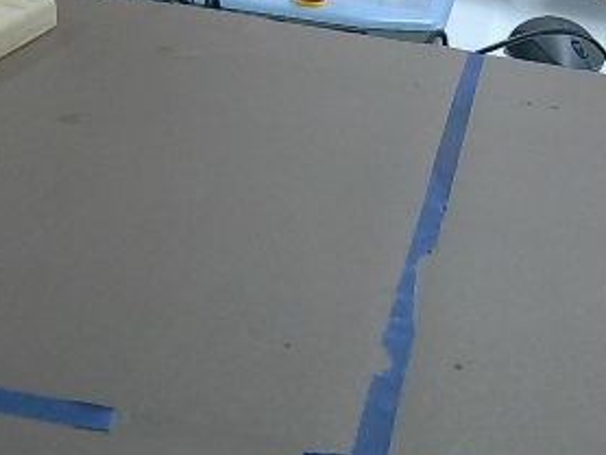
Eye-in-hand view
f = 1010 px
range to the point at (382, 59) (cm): 59.1
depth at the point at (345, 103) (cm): 52.3
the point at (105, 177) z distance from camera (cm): 41.9
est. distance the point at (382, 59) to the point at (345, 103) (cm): 8.0
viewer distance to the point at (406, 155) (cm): 46.9
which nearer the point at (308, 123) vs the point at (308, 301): point at (308, 301)
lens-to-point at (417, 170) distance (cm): 45.5
